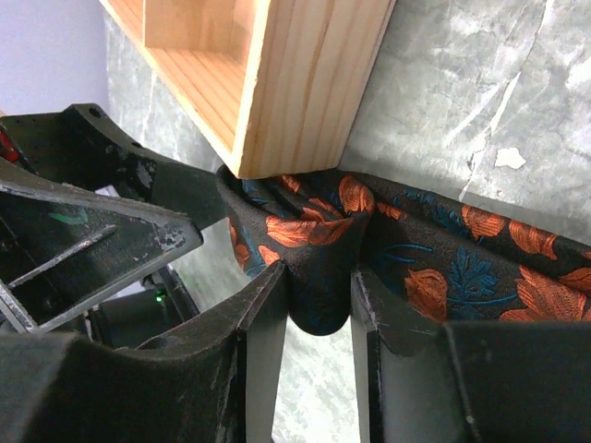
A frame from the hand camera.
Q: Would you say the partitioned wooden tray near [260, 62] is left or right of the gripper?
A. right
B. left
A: B.
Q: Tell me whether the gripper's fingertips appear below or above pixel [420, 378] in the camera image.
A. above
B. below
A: A.
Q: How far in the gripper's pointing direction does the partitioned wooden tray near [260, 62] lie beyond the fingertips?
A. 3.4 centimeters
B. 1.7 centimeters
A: A.
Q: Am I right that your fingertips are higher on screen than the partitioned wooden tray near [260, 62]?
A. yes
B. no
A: B.
